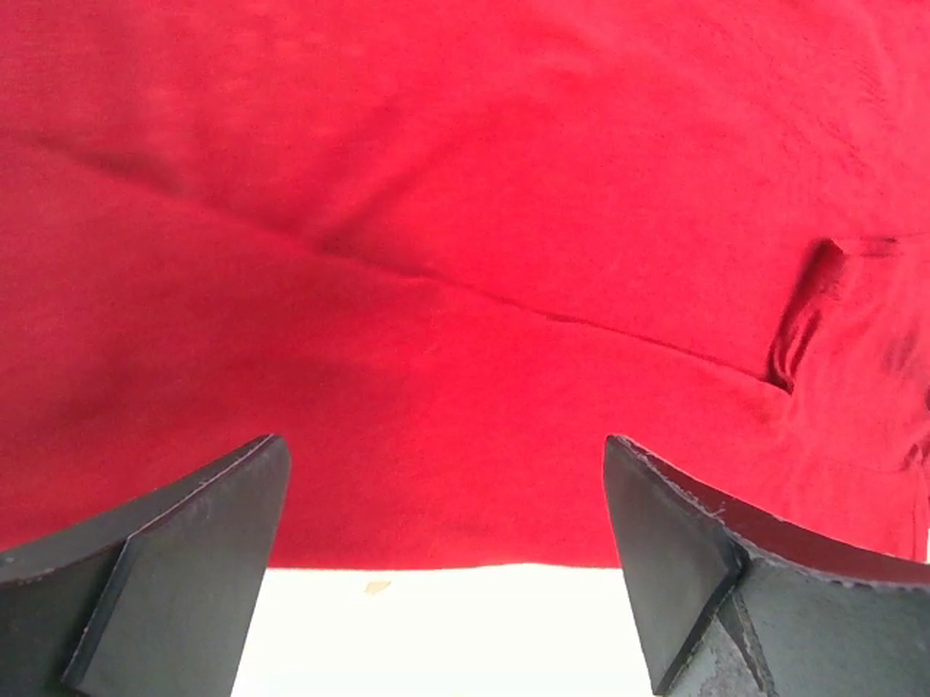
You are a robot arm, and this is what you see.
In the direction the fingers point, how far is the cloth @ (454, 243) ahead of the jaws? 0.096 meters
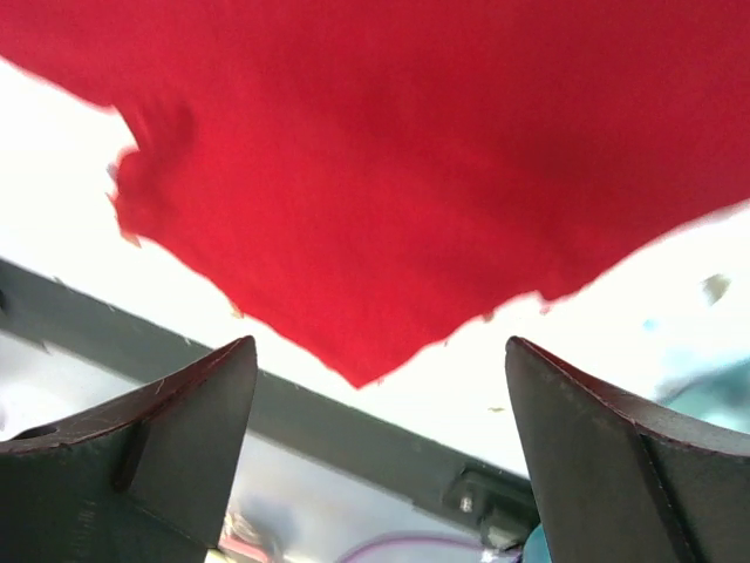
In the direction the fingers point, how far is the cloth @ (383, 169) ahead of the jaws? 0.074 meters
